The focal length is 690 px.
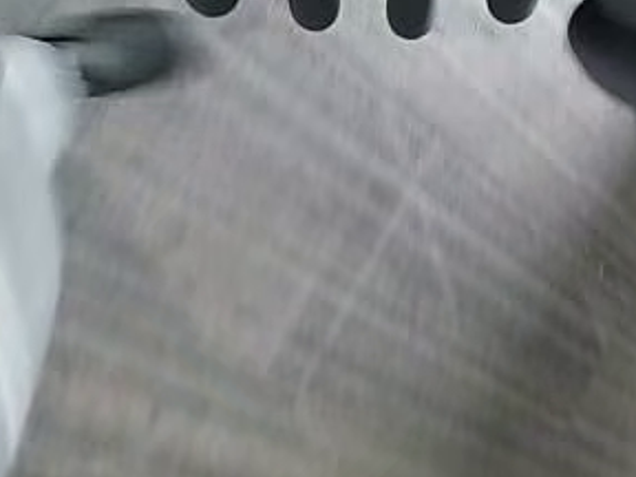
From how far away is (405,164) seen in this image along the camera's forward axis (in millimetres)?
721

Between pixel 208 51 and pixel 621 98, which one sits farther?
pixel 208 51

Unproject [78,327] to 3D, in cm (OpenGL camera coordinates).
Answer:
(-20.4, -7.5, -65.7)

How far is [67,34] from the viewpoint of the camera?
58.5 centimetres

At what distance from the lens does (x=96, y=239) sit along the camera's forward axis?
2.096ft

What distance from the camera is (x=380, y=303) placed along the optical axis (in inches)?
29.72

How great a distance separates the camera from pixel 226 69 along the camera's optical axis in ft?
2.074

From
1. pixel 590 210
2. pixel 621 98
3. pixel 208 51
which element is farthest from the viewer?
pixel 590 210

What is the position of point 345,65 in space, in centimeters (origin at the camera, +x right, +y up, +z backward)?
(2.7, 17.1, -66.9)

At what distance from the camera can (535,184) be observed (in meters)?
0.789

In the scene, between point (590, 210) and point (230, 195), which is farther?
point (590, 210)

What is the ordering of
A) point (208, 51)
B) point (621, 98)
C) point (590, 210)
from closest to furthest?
1. point (621, 98)
2. point (208, 51)
3. point (590, 210)

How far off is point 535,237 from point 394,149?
0.227 m

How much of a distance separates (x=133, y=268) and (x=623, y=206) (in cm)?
59.4

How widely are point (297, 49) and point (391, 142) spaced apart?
139 millimetres

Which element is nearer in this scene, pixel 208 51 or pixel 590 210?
pixel 208 51

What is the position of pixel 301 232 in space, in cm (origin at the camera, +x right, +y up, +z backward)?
(-1.5, 0.7, -70.2)

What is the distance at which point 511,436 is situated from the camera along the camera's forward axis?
2.864 feet

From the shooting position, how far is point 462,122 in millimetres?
732

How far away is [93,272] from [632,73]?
0.622 meters

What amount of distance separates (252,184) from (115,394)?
0.226 metres

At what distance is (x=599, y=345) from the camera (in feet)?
2.938

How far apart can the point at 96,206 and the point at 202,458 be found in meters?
0.275
